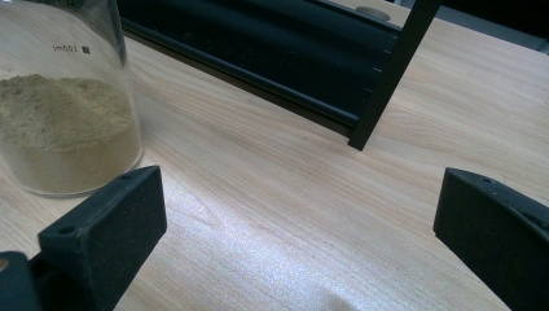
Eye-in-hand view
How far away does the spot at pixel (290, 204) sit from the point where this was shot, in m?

The spot at pixel (290, 204) appears at a camera distance of 0.096 m.

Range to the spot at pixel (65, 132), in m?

Seen from the camera, the spot at pixel (65, 132) lies at a depth of 0.070 m.

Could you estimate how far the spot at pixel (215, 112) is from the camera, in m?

The camera sees the spot at pixel (215, 112) at a depth of 0.121 m.

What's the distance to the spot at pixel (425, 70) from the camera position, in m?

From the lens, the spot at pixel (425, 70) is about 0.189 m away.

